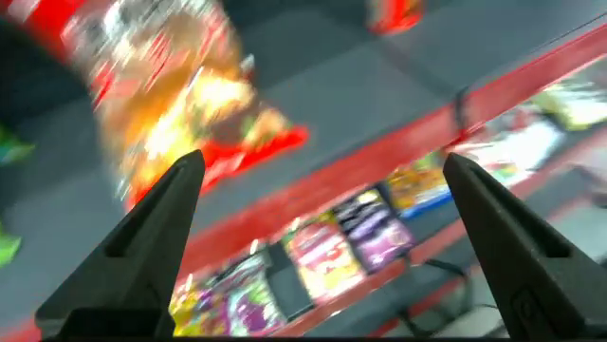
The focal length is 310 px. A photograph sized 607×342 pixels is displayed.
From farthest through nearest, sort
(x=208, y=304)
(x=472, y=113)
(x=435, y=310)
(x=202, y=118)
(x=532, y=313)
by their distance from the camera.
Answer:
(x=435, y=310) → (x=208, y=304) → (x=472, y=113) → (x=202, y=118) → (x=532, y=313)

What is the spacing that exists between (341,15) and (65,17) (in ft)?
1.073

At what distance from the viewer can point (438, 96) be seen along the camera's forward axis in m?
0.318

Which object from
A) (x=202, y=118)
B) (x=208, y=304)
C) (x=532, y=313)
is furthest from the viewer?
(x=208, y=304)

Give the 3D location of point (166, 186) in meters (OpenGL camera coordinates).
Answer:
(-0.045, -0.003, -0.104)

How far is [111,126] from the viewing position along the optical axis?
277 mm

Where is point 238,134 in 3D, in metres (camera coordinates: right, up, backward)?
(-0.056, 0.038, -0.277)

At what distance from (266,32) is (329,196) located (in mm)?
283

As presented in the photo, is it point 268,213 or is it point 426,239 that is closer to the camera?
point 268,213

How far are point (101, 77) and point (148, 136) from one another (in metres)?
0.072

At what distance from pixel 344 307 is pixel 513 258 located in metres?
0.597

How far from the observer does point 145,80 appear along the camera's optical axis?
0.275 metres

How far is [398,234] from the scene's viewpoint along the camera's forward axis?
0.656 m

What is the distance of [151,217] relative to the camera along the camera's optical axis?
0.092 meters

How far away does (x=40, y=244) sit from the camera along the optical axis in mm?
290

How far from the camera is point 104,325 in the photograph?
0.208ft

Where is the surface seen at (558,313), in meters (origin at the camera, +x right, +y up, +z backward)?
(0.058, -0.031, -0.070)

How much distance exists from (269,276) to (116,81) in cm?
48.6

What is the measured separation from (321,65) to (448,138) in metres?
0.171

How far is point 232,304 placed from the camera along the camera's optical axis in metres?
0.607

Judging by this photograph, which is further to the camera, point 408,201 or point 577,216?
point 577,216

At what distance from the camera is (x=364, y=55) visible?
0.381 metres
